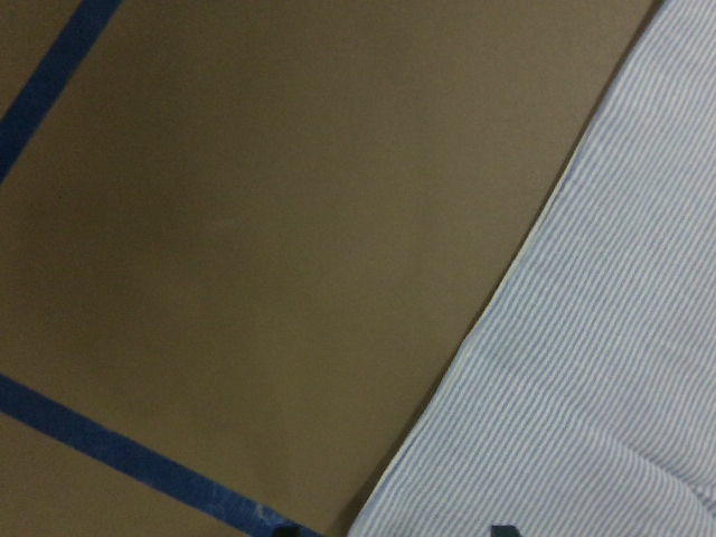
pixel <254, 354> z-depth - 7 inches
est. distance pixel <421, 103> to pixel <254, 354> - 4 inches
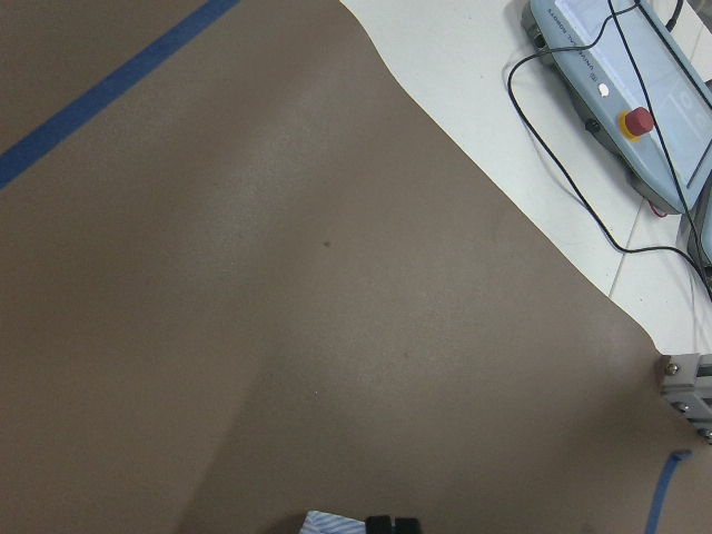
pixel <59, 198> z-depth - 8 inches
est. distance pixel <154, 170> to pixel <450, 203> - 7 inches
